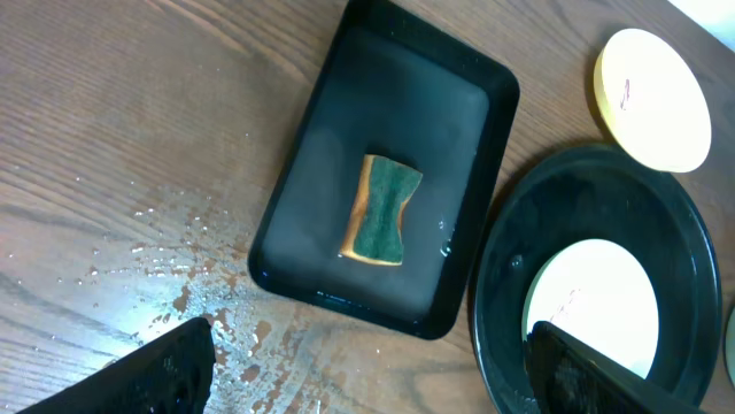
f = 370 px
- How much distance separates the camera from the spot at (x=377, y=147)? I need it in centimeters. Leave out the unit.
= 35.8
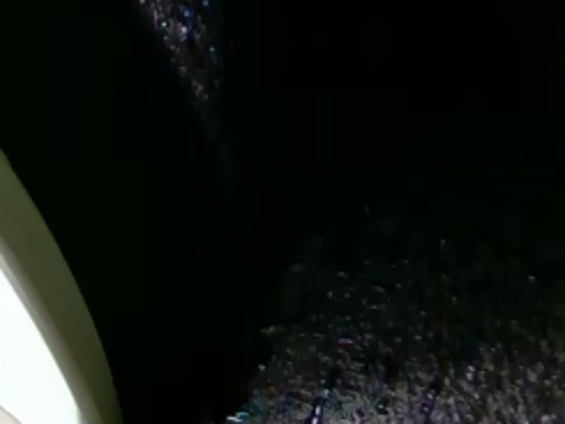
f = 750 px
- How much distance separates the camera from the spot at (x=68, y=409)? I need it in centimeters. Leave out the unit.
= 9.7
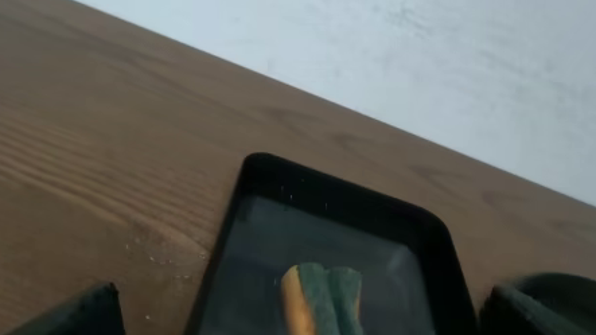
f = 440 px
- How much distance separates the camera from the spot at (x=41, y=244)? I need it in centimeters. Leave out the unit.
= 27.7
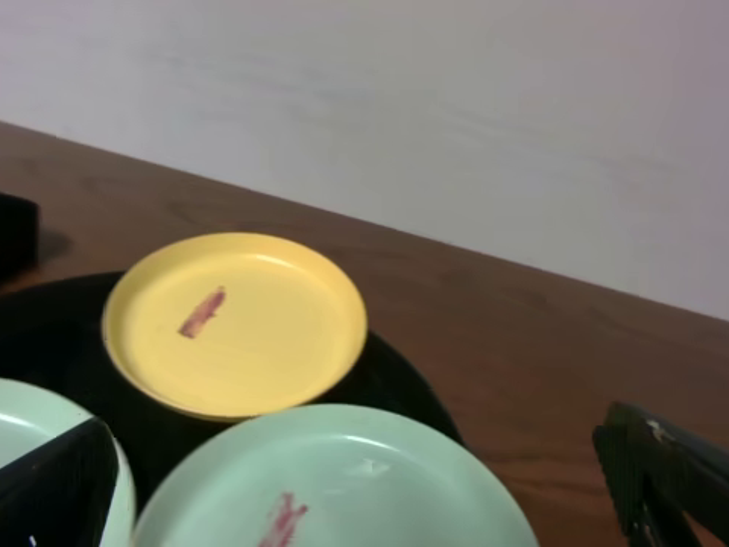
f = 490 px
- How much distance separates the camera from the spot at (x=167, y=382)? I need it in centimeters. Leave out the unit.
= 30.5
